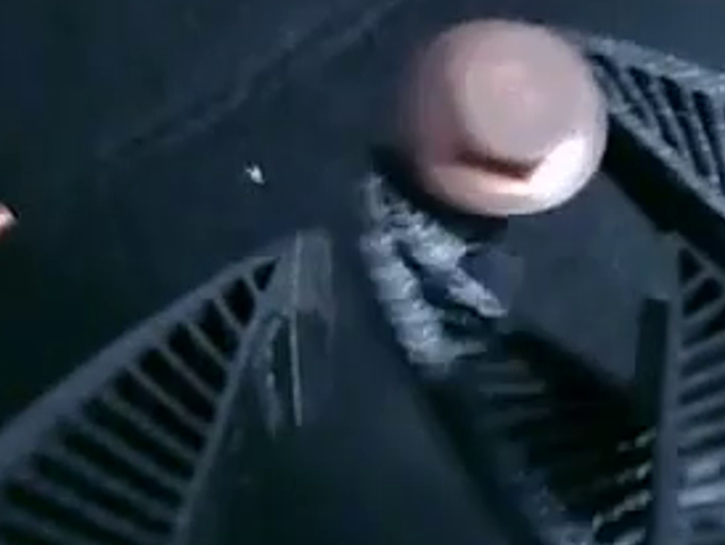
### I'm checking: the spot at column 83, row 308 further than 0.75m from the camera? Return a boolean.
False

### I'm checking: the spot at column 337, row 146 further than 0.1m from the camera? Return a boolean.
True

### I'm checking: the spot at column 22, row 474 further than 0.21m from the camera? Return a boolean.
False

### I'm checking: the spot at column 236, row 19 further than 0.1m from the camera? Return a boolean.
True

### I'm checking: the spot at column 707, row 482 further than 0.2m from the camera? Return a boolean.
False

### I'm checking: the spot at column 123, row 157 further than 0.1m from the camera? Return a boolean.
True

